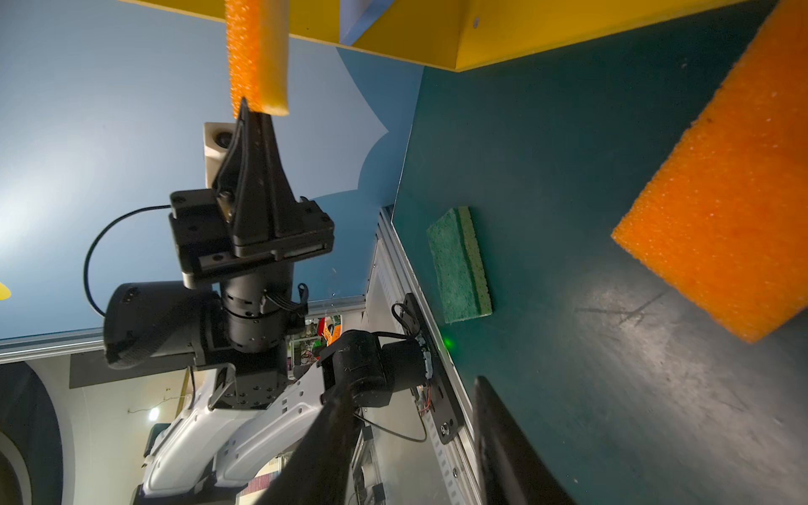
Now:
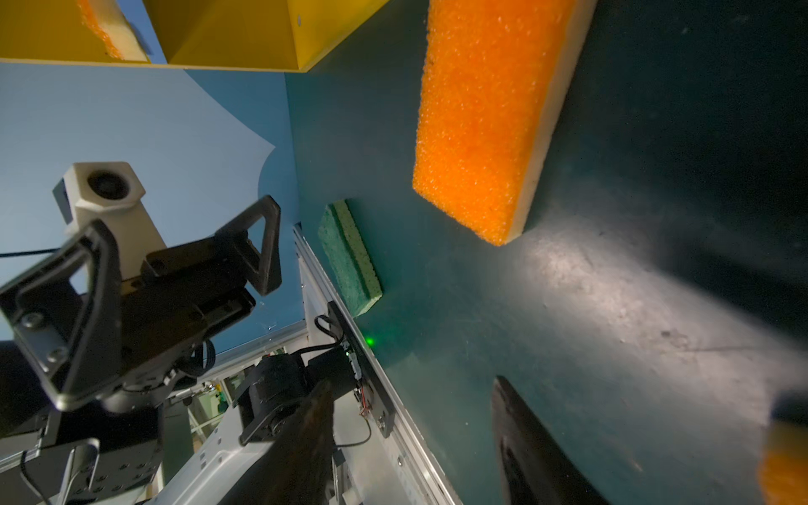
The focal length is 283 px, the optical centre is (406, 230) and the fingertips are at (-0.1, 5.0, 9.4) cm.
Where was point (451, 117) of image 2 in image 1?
[723, 187]
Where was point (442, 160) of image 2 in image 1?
[682, 225]
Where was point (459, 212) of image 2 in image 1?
[690, 287]
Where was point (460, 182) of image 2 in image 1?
[707, 257]
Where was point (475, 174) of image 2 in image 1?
[742, 257]
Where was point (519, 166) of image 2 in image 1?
out of view
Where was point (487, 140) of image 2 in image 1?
[785, 230]
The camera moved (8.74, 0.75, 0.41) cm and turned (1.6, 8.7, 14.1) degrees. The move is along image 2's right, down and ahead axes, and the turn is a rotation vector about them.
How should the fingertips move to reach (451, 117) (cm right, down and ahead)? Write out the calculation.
Match in image 1: (723, 187)
Lens distortion: small
Corrected for the turn = (723, 187) rotated by (-1.6, -8.7, -14.1) degrees = (623, 140)
Disparity in x = 623 − 451 = 172 px
Pixels from centre = 623 − 406 = 217 px
Depth = (focal length × move right − pixels from centre × move ahead) ÷ disparity = (283 × 8.74 − 217 × 0.41) ÷ 172 = (2473.42 − 88.97) ÷ 172 = 2384.45 ÷ 172 = 13.9 cm
Right of the camera ≈ 2.2 cm
Down from the camera ≈ -5.1 cm
From the fingertips = (right, down, depth) − fingertips = (2.2, -5.1, 13.9) − (-0.1, 5.0, 9.4) = (2.3, -10.1, 4.5) cm
If I closed now, would that point be between the fingertips? no
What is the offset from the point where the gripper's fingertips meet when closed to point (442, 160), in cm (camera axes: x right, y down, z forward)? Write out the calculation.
Match in image 1: (682, 225)
Lens distortion: small
Corrected for the turn = (682, 225) rotated by (-1.6, -8.7, -14.1) degrees = (601, 179)
Disparity in x = 601 − 442 = 159 px
Pixels from centre = 601 − 406 = 195 px
Depth = (focal length × move right − pixels from centre × move ahead) ÷ disparity = (283 × 8.74 − 195 × 0.41) ÷ 159 = (2473.42 − 79.95) ÷ 159 = 2393.47 ÷ 159 = 15.1 cm
Right of the camera ≈ 1.9 cm
Down from the camera ≈ -3.5 cm
From the fingertips = (right, down, depth) − fingertips = (1.9, -3.5, 15.1) − (-0.1, 5.0, 9.4) = (2.0, -8.5, 5.7) cm
If I closed now, would that point be between the fingertips? no
